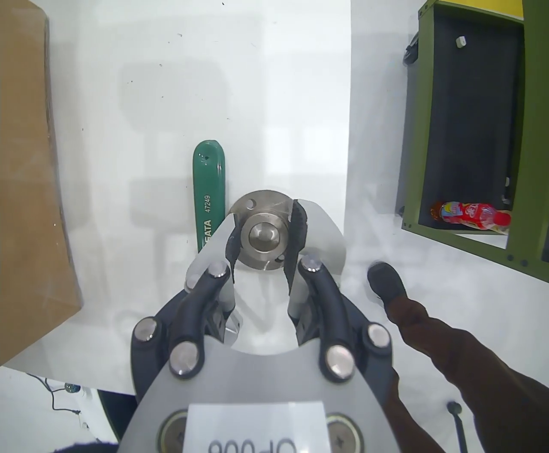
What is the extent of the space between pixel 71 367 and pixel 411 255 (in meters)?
0.905

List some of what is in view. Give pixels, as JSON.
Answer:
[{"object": "valve", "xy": [265, 236]}]

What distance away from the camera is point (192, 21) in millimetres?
130

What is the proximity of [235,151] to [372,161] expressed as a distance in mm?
703

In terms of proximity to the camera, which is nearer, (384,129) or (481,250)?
(481,250)

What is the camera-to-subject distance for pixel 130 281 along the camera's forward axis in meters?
0.163

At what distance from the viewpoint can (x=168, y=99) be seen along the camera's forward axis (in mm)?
139

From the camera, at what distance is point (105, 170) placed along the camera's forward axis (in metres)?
0.149

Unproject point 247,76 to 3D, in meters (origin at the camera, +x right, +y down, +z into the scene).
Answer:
(-0.015, -0.093, 0.135)

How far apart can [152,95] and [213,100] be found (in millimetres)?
43

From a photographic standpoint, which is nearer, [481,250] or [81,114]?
[81,114]

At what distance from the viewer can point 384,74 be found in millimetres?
691

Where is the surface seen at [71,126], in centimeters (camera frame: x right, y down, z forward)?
(-14.8, -6.6, 14.4)

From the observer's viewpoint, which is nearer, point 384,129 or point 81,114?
point 81,114

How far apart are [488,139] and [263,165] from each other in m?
0.827

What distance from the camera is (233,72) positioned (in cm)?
13.5

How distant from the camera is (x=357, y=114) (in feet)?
2.318

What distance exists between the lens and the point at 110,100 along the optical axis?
14.0 cm
